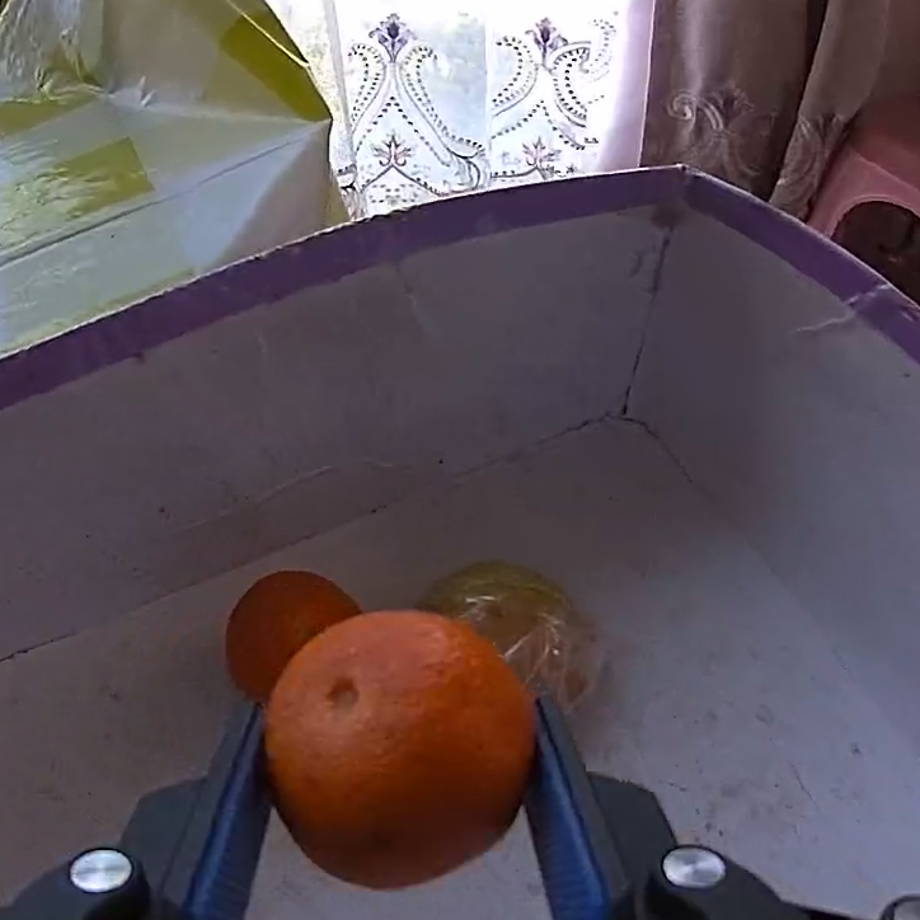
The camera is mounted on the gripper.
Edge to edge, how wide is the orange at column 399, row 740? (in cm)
roughly 3.7cm
